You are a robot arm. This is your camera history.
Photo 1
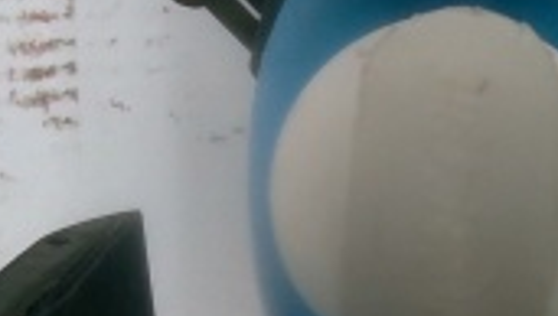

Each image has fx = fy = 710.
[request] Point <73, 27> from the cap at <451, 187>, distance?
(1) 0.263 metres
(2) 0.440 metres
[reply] (1) 0.263 metres
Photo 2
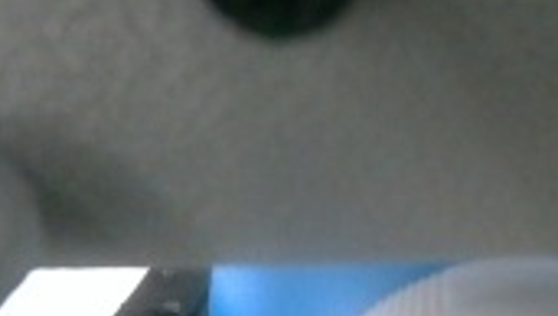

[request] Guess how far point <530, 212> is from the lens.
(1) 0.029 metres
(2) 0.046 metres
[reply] (2) 0.046 metres
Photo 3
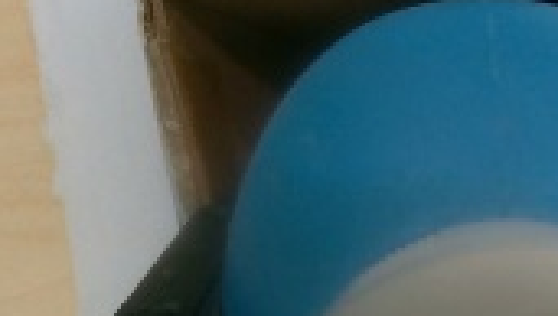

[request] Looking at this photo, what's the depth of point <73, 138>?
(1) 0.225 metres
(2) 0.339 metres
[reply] (2) 0.339 metres
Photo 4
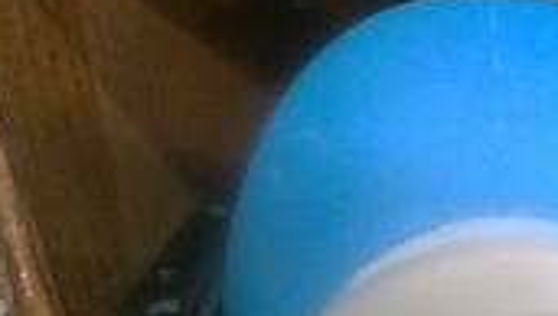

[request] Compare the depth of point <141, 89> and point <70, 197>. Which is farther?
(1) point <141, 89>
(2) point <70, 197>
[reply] (1) point <141, 89>
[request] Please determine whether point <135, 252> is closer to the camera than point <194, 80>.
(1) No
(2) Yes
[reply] (2) Yes
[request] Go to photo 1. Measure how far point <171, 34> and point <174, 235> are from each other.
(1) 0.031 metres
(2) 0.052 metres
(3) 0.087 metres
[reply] (3) 0.087 metres
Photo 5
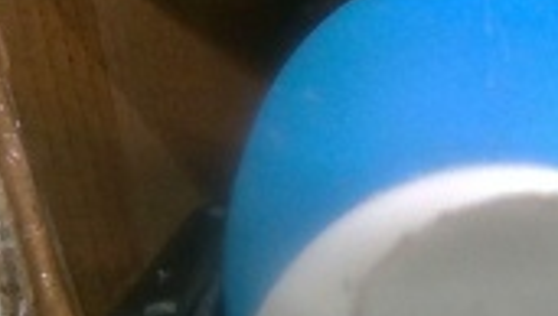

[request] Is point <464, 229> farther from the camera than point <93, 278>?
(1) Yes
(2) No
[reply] (2) No
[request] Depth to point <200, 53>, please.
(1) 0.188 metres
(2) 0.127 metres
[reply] (2) 0.127 metres
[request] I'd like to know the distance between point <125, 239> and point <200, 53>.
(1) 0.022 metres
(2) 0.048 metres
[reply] (2) 0.048 metres
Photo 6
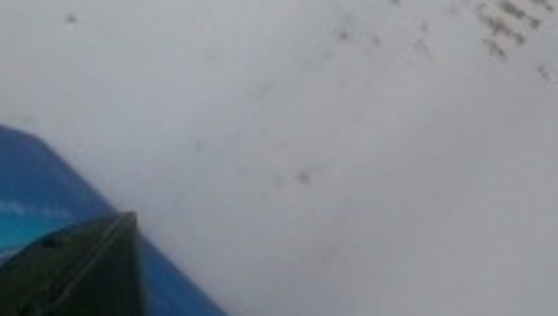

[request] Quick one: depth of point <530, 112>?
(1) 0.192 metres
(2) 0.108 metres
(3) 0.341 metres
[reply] (3) 0.341 metres
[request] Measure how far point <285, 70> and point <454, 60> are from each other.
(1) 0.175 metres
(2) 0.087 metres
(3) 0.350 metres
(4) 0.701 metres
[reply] (2) 0.087 metres
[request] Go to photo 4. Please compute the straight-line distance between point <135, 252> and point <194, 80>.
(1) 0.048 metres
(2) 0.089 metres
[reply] (1) 0.048 metres
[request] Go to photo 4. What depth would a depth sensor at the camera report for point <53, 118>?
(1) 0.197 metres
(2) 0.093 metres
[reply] (2) 0.093 metres
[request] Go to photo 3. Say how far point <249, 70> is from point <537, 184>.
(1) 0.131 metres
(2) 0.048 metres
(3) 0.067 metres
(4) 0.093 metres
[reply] (1) 0.131 metres
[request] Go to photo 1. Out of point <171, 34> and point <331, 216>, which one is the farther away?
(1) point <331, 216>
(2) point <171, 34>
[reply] (2) point <171, 34>
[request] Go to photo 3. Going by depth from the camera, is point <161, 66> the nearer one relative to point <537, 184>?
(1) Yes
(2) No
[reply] (2) No
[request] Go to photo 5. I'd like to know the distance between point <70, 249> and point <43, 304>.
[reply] 0.006 metres
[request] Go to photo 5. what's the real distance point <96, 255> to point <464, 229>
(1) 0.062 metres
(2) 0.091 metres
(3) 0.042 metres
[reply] (3) 0.042 metres
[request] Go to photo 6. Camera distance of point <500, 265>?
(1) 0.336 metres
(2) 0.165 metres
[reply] (1) 0.336 metres
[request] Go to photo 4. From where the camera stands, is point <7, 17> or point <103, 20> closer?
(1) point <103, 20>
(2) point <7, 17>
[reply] (2) point <7, 17>
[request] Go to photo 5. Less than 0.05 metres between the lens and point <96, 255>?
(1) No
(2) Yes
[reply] (1) No
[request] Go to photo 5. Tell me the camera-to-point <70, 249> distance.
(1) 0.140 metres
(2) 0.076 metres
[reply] (2) 0.076 metres
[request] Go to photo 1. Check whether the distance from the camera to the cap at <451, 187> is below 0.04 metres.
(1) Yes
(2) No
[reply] (2) No
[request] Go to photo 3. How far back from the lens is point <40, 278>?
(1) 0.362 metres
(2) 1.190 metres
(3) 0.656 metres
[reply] (1) 0.362 metres
